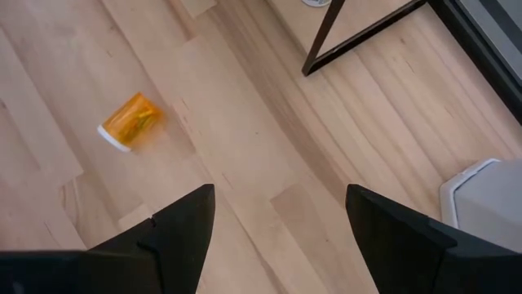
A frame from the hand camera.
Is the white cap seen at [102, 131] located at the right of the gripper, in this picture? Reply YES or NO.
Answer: NO
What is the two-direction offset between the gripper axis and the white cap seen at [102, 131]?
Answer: 19.5 cm to the left / 3.4 cm down
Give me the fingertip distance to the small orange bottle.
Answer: 27.5 cm
